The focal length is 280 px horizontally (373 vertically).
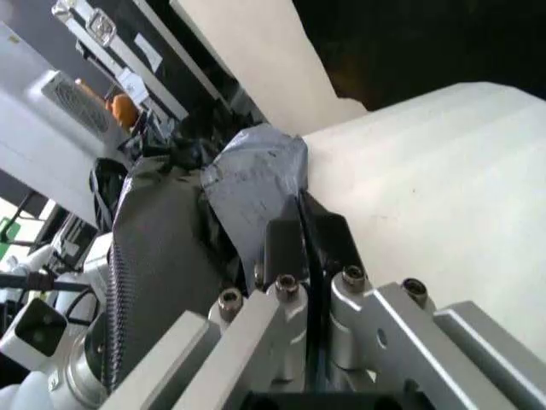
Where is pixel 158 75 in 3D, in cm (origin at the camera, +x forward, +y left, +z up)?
(108.2, 43.4, 37.9)

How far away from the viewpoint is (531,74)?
28.9 centimetres

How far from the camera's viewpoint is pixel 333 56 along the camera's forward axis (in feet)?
1.410

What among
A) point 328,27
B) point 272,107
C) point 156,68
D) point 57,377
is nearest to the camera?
point 57,377

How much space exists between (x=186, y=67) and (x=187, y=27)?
118 millimetres

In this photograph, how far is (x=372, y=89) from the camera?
1.423 feet

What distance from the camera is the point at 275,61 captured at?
0.649m

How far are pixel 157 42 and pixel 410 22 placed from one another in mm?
985

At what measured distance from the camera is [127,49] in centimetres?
101.1

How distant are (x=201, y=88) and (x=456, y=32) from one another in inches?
40.43

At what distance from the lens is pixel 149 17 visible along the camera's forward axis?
1.017m

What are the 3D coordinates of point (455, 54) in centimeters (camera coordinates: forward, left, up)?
(31.6, -21.6, 13.0)

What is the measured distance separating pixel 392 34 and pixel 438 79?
0.246 feet

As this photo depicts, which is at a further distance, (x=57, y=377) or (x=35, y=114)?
(x=35, y=114)

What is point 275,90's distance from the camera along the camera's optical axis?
741 millimetres

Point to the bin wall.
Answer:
[426, 188]

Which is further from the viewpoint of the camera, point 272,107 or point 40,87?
point 40,87

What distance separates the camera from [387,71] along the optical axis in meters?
0.389
